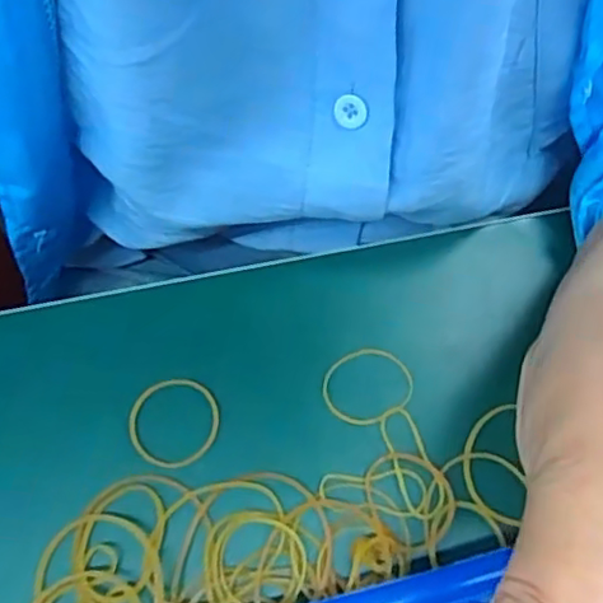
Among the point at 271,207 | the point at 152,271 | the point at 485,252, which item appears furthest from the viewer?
the point at 152,271

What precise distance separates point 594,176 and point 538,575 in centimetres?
16.2

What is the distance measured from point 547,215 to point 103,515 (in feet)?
0.70

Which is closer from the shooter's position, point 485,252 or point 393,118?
point 393,118

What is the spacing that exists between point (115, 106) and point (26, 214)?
0.292ft

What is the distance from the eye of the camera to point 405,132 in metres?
0.24

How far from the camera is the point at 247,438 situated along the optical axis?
12.86 inches

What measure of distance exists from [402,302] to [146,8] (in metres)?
0.18

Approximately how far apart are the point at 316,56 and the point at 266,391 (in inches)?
6.07

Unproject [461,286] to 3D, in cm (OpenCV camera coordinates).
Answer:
(7.3, -0.8, 32.4)

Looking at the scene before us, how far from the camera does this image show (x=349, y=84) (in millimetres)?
244

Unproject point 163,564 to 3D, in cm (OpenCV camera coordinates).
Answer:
(-4.7, 9.0, 27.8)

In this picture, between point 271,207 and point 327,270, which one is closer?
point 271,207

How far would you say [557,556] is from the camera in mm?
171

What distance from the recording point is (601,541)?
169mm

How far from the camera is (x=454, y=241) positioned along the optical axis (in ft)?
1.07

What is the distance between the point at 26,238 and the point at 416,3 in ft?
0.68

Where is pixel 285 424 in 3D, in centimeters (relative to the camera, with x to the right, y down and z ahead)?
(-0.6, 5.1, 32.9)

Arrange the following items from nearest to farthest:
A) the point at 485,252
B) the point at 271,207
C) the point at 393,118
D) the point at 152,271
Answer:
1. the point at 393,118
2. the point at 271,207
3. the point at 485,252
4. the point at 152,271

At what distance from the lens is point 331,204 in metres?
0.27

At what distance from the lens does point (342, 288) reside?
1.108 feet

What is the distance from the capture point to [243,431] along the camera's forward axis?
12.88 inches
